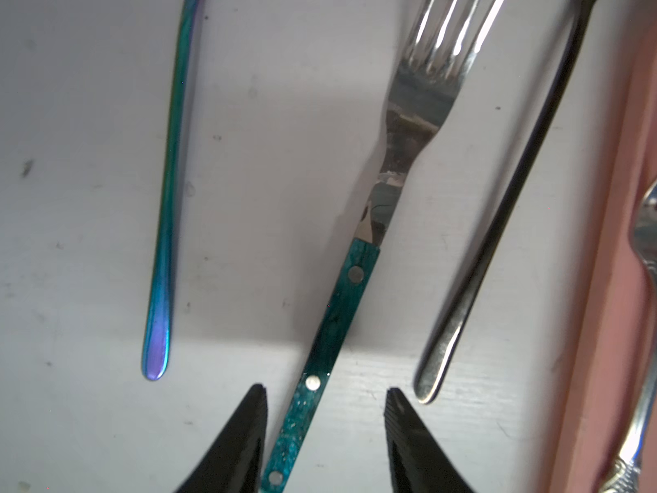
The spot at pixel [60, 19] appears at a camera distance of 11 cm.
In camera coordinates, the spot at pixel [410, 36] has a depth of 10 cm.
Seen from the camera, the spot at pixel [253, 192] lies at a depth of 12 cm.
